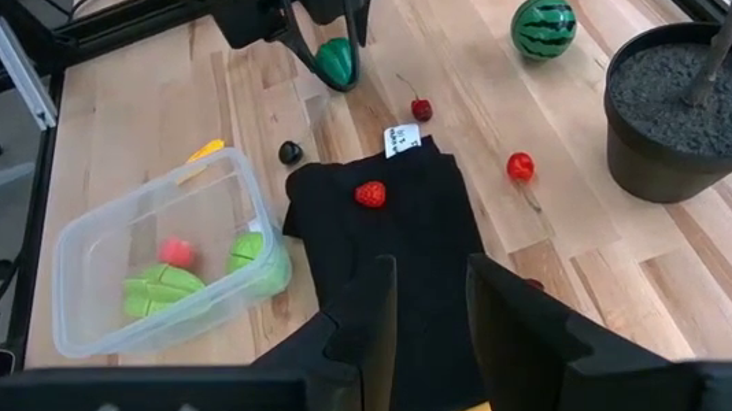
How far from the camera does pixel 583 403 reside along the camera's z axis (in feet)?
0.169

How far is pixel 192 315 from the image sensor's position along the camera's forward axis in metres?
0.331

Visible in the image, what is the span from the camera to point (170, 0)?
632 mm

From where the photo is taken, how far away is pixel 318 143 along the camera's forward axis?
0.470m

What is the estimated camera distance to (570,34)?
1.351 feet

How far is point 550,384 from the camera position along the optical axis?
6.0 cm

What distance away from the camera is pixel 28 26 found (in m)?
0.591

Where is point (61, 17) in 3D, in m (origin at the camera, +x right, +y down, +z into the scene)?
(-0.466, -0.289, 0.701)

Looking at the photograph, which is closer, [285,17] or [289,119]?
[285,17]

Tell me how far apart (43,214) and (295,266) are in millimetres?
320

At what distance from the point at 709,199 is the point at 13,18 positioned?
0.793 meters

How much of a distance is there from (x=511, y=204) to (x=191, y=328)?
0.952 feet

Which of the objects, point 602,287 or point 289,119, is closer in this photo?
point 602,287

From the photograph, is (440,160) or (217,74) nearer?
(440,160)

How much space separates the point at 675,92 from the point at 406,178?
0.222 meters

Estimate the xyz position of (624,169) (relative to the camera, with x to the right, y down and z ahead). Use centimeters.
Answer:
(20.6, -2.9, 33.8)

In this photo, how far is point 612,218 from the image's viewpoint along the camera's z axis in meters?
0.355
